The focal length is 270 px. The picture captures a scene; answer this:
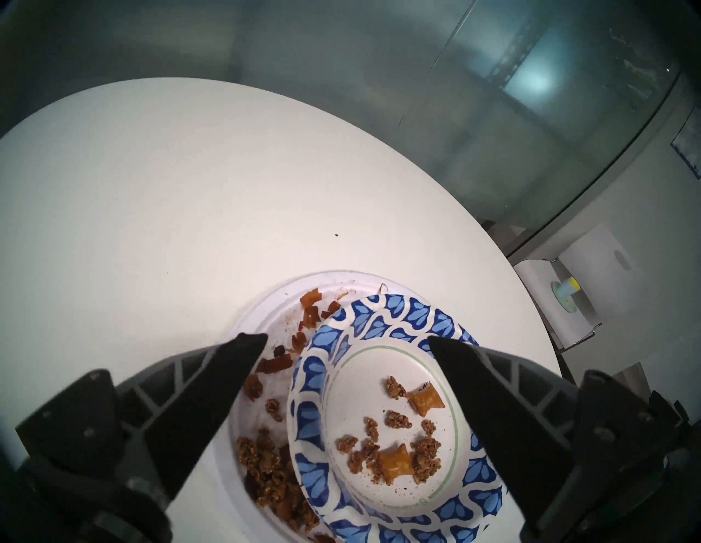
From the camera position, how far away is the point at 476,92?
0.714 meters

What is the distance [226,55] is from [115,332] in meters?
0.611

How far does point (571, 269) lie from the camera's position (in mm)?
1339

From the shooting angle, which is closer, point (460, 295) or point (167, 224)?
point (167, 224)

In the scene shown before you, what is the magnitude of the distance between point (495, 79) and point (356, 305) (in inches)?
34.28

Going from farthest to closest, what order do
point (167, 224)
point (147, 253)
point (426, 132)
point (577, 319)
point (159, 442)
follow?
point (577, 319) → point (426, 132) → point (167, 224) → point (147, 253) → point (159, 442)

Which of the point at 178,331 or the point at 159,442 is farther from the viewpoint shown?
the point at 178,331

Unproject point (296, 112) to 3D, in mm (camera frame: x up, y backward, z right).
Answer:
(307, -495, -101)

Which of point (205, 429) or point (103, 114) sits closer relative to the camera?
point (205, 429)

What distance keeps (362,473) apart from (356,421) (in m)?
0.035

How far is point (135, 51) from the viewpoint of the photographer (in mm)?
415

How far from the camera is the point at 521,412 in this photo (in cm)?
6.1

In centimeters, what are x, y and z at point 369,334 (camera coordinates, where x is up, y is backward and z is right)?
(-5.4, -22.1, 1.8)

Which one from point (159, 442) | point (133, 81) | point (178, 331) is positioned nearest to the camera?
point (159, 442)

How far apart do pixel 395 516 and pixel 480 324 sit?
265mm

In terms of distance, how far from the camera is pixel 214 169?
31.4cm

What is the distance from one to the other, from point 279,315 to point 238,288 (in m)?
0.050

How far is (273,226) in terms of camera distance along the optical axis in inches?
11.83

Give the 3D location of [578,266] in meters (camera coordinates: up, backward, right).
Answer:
(0.018, -1.307, 1.270)

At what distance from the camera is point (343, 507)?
0.122m

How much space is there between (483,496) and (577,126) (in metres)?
1.361

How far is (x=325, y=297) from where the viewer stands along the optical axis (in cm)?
26.1

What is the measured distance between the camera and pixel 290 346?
225 mm
